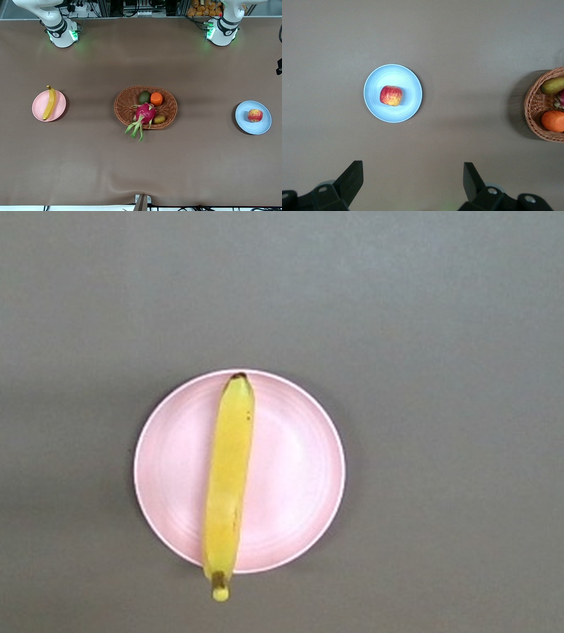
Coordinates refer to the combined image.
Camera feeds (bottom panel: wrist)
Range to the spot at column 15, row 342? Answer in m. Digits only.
0.599
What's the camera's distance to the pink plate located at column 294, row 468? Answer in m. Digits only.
0.624
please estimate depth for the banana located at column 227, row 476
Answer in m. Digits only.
0.595
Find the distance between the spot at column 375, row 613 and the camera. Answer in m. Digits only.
0.666
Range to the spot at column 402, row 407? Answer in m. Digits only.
0.629
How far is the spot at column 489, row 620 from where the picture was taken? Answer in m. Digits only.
0.673
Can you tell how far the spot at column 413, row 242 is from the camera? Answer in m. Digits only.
0.601
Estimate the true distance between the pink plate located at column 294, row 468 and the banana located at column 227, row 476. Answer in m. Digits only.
0.069
